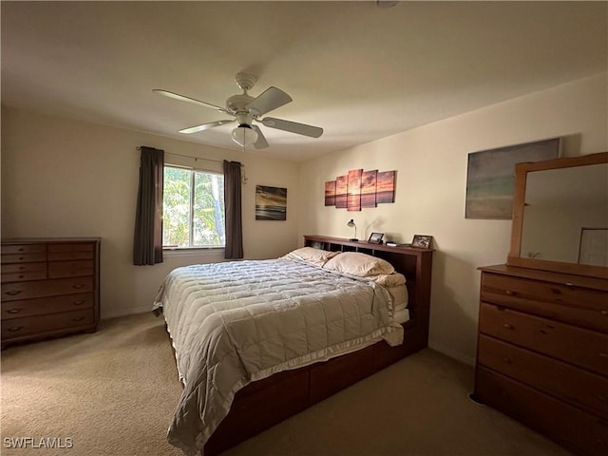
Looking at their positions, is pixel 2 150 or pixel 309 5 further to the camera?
pixel 2 150

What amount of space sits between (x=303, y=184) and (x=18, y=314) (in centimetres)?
420

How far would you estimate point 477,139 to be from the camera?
100 inches

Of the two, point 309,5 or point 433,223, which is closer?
point 309,5

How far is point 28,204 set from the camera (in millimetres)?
2990

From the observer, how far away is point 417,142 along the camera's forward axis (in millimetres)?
3061

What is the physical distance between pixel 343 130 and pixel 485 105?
1484 millimetres

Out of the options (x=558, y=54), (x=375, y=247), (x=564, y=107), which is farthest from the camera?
(x=375, y=247)

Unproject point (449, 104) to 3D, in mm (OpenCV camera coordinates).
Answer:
(1418, -1197, 2459)

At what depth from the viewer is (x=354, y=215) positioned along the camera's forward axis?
12.8 ft

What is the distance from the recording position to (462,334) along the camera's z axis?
262cm

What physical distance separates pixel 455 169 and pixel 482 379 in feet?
6.46

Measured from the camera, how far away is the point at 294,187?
510cm

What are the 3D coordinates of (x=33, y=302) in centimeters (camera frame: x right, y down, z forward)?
(-288, 79, 269)

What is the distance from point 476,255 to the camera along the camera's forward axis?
2533mm

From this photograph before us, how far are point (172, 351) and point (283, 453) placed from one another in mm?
1658

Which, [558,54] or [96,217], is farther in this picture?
[96,217]

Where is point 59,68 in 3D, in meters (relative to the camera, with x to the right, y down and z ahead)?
(-1.94, -1.26, 2.01)

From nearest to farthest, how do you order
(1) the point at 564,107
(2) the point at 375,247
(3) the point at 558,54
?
(3) the point at 558,54 → (1) the point at 564,107 → (2) the point at 375,247

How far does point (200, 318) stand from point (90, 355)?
1741 millimetres

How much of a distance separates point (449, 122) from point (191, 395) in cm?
334

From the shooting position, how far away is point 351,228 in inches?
155

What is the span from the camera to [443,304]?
9.15ft
